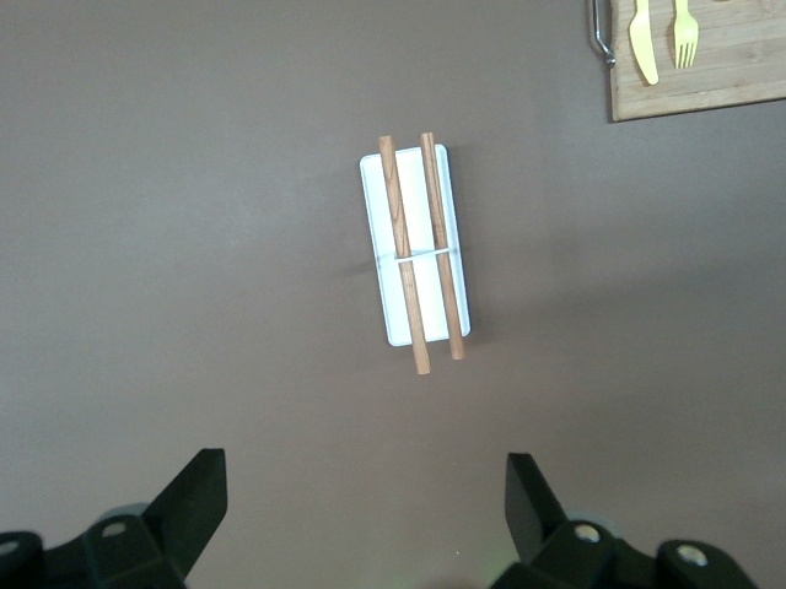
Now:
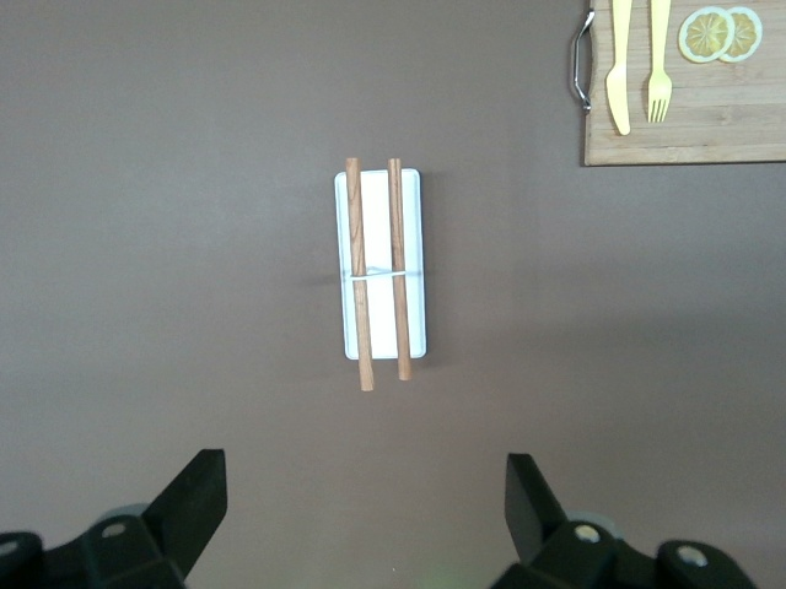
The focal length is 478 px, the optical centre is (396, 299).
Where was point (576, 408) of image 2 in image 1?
[627, 369]
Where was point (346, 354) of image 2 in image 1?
[390, 341]
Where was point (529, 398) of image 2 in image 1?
[579, 365]
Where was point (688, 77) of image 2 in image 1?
[714, 17]
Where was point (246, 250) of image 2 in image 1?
[276, 247]
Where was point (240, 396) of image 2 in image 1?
[285, 397]
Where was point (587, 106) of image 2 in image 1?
[611, 59]
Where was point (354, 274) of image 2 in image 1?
[399, 256]
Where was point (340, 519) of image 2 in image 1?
[399, 509]
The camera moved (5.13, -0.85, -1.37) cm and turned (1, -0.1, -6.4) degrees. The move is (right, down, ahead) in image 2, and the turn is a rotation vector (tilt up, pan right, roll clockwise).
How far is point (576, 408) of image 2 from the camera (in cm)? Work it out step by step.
Match in image 1: (627, 369)
Lens distortion: small
Without the rotation = (627, 369) rotated by (-1, 0.1, 6.4) degrees = (619, 403)
Disparity in x = 619 - 576 = 43 px
Pixels from centre = 619 - 396 = 223 px
Depth = (focal length · move right - pixels from centre · move ahead) / disparity = (478 · 5.13 - 223 · (-1.37)) / 43 = (2452.14 - (-305.51)) / 43 = 2757.65 / 43 = 64.1 cm
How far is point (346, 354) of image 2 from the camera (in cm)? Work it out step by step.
Match in image 1: (390, 341)
Lens distortion: small
Without the rotation = (390, 341) rotated by (-1, 0.1, 6.4) degrees = (386, 349)
Disparity in x = 386 - 346 = 40 px
Pixels from centre = 386 - 396 = -10 px
Depth = (focal length · move right - pixels from centre · move ahead) / disparity = (478 · 5.13 - (-10) · (-1.37)) / 40 = (2452.14 - 13.7) / 40 = 2438.44 / 40 = 61.0 cm
